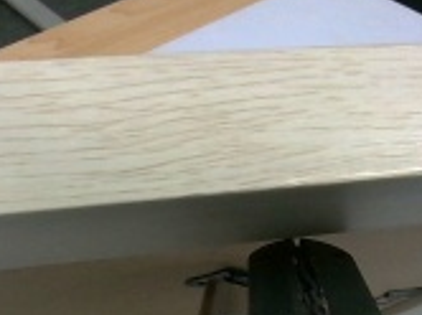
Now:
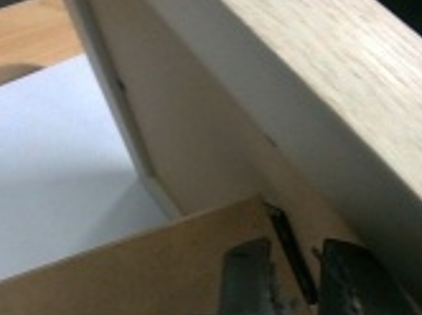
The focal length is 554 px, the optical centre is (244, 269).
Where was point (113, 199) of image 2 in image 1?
hidden
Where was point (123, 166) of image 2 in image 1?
hidden
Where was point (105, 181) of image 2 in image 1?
hidden
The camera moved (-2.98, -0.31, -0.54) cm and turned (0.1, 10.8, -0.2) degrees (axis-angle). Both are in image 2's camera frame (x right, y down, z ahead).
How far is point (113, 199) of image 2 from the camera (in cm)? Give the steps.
Match in image 1: hidden, so can't triangulate
Depth ≈ 30.8 cm
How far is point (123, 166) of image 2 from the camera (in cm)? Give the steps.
Match in image 1: hidden, so can't triangulate
Depth ≈ 32.5 cm
